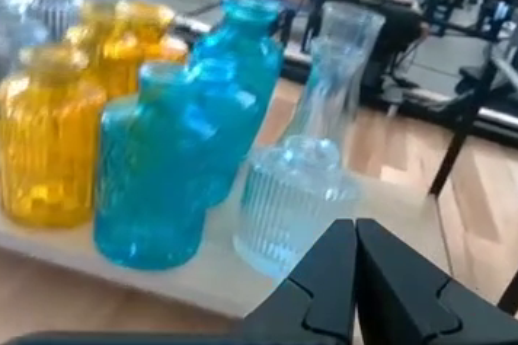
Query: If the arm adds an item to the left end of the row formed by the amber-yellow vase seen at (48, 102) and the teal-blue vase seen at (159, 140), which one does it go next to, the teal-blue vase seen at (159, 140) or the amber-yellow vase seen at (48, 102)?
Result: the amber-yellow vase
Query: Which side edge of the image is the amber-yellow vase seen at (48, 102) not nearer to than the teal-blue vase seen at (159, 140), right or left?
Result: right
